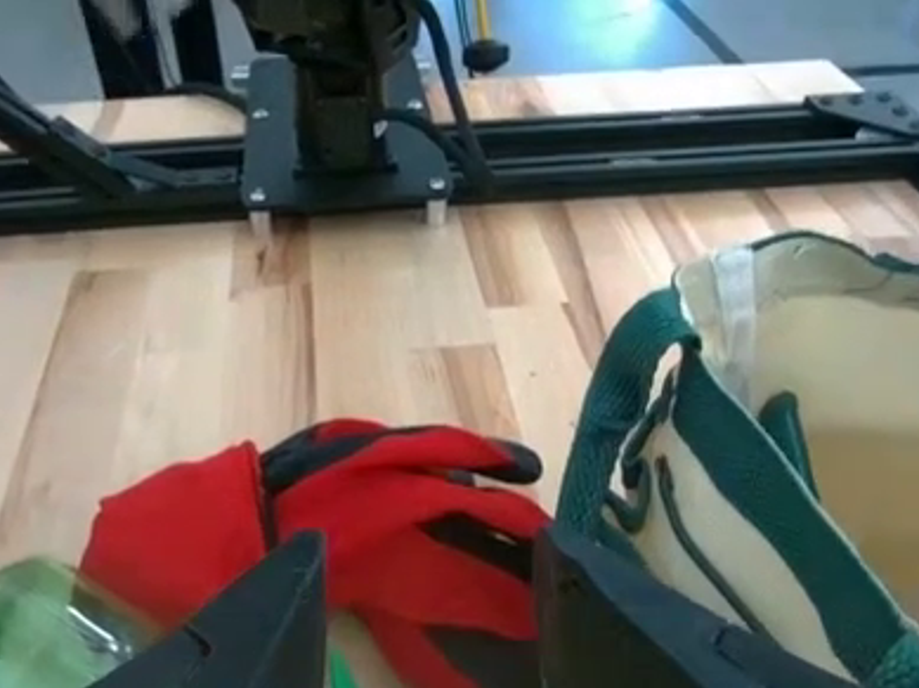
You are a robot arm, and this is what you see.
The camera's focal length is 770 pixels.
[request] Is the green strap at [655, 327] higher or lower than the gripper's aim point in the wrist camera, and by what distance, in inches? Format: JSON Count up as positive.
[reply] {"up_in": 0.6}
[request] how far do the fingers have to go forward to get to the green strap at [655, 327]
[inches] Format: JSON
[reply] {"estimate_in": 3.2}
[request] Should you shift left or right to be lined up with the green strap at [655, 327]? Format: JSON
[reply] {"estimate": "right"}
